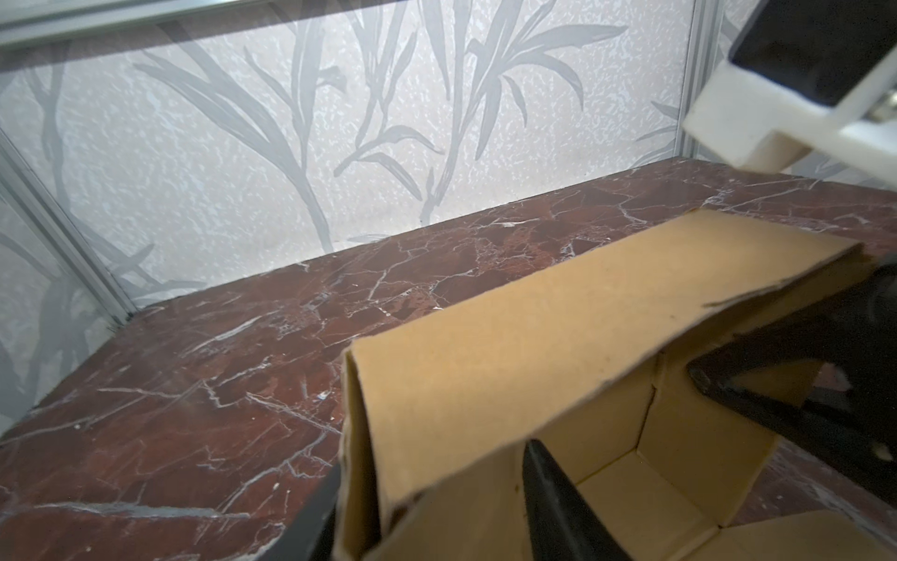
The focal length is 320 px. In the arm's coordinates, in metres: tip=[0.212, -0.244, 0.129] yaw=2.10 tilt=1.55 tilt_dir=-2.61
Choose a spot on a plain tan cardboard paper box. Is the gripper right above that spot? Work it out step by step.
Plain tan cardboard paper box: pixel (556, 359)
Going straight down, the gripper lands at: (444, 461)
Offset right in the picture ~ 0.035 m
Offset up in the picture ~ 0.005 m
Picture right, in the arm's axes = (cos(yaw), sin(yaw)) = (cos(2.10), sin(2.10)) = (-0.505, 0.863)
Picture up, in the arm's axes = (-sin(yaw), cos(yaw)) = (-0.863, -0.505)
Move = offset right * picture right + offset up * picture up = 0.035 * (-0.505, 0.863) + 0.005 * (-0.863, -0.505) = (-0.022, 0.028) m
Target = tip + move = (0.212, -0.244) + (-0.022, 0.028) = (0.190, -0.216) m
Length of the move = sqrt((-0.022)**2 + 0.028**2) = 0.036 m
Lined up (within 0.02 m)? 0.036 >= 0.02, so no
